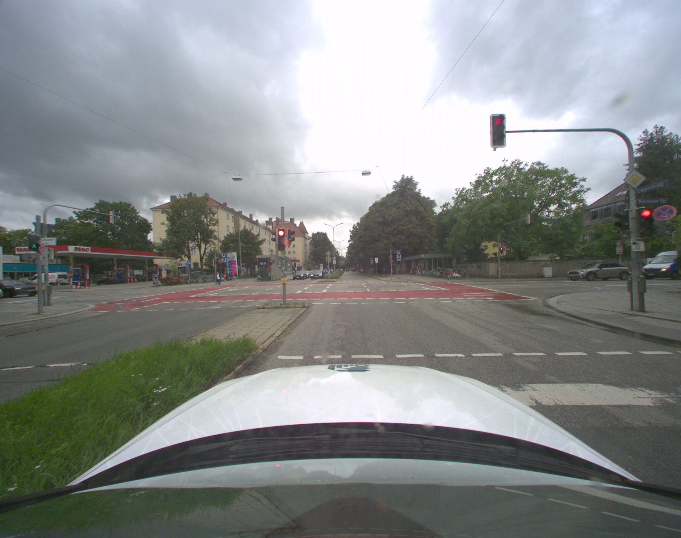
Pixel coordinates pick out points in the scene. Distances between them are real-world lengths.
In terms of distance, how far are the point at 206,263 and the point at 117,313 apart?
47.6 m

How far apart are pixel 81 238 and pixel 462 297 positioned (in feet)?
256

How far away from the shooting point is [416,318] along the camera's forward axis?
7.66 m

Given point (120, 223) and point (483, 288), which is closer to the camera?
point (483, 288)

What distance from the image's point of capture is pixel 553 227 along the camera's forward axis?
27.9 metres

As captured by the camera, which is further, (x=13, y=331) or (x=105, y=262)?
(x=105, y=262)

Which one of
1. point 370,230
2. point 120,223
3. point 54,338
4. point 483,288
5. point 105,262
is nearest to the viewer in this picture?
point 54,338

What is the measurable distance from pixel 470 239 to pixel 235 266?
3896 centimetres

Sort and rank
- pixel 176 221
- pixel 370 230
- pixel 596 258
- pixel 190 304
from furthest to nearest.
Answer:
pixel 370 230 → pixel 176 221 → pixel 596 258 → pixel 190 304

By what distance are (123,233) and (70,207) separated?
55.4m

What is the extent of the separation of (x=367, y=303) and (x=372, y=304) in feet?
0.89

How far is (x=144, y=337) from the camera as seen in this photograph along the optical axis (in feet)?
20.8

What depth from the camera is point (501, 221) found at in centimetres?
2722

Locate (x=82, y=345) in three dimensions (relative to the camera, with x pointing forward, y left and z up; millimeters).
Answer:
(5839, 6029, -1753)

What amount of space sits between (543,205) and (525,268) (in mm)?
6855

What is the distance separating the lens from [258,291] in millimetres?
19713

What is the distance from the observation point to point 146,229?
6476cm

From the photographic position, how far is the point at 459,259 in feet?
116

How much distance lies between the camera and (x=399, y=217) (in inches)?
1831

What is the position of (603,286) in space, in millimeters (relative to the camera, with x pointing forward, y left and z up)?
(15903, -16114, -1204)

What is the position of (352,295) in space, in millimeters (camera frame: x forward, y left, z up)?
(14158, -424, -1554)

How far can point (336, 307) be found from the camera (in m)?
9.96

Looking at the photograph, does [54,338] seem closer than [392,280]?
Yes
